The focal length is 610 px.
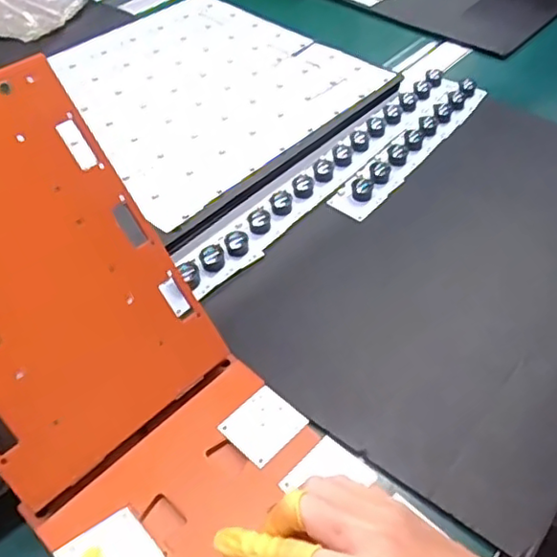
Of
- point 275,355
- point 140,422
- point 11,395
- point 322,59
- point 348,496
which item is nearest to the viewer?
point 348,496

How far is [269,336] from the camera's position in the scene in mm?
520

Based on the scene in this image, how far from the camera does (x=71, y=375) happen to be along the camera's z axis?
0.395 metres

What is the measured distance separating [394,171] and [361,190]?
0.175 feet

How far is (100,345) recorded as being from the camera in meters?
0.405

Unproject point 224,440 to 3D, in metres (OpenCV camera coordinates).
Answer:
(-0.036, 0.110, 0.421)

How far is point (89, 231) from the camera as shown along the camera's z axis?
0.403 meters

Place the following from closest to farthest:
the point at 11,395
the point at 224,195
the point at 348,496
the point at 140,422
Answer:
the point at 348,496
the point at 11,395
the point at 140,422
the point at 224,195

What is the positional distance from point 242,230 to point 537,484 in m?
0.337

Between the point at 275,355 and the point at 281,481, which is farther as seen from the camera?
the point at 275,355

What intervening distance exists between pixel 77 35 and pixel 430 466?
73.2 cm

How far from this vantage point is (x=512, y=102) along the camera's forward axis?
80.0cm

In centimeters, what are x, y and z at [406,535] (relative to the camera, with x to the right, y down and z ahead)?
(6.7, 13.5, 31.7)

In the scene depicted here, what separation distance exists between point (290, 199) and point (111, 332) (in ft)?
0.854

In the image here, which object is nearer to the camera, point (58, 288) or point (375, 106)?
point (58, 288)

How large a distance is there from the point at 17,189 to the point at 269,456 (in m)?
0.231

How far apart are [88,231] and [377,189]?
321mm

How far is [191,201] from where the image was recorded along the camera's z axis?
61.5cm

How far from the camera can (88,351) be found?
1.318 feet

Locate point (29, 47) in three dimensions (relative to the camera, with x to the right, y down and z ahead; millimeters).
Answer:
(-321, -299, 820)

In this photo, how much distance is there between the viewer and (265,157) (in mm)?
649

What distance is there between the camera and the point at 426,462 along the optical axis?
0.427 m
